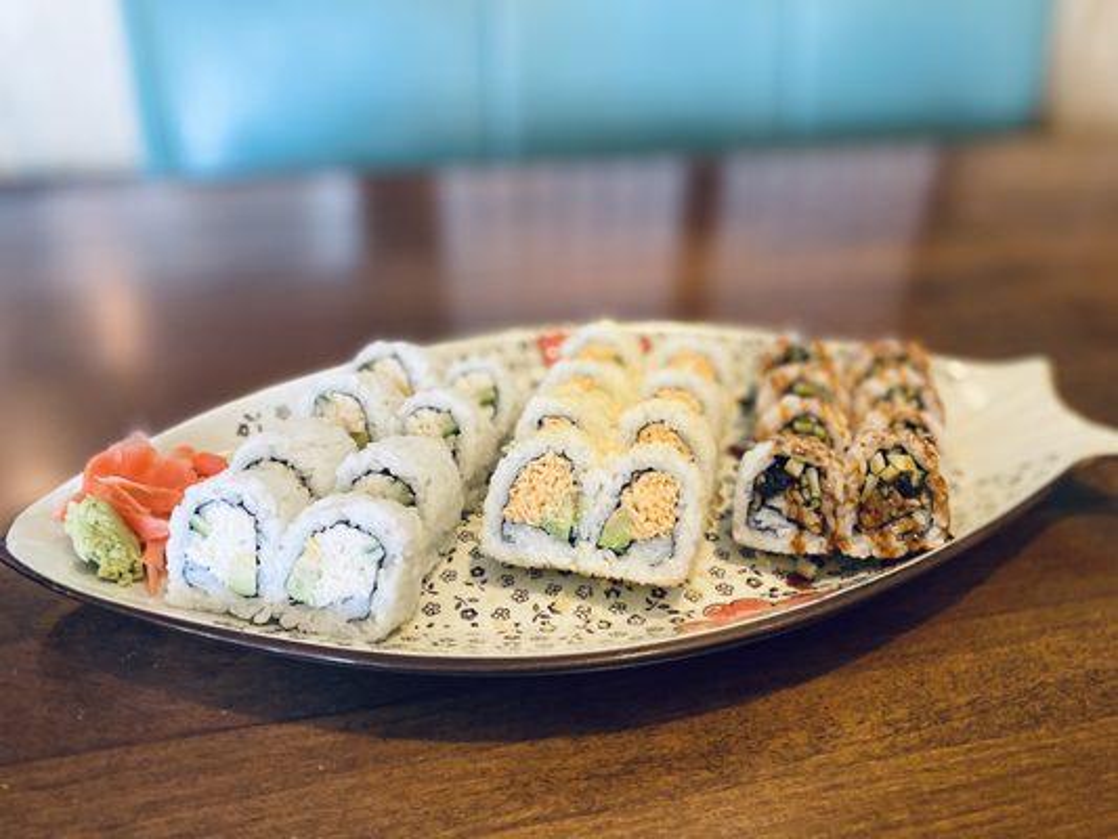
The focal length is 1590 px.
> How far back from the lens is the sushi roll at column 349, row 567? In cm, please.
48.2 centimeters
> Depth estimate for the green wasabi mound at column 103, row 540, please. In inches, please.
19.4 inches
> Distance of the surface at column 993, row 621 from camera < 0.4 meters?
No
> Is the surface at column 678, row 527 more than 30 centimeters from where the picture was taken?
Yes
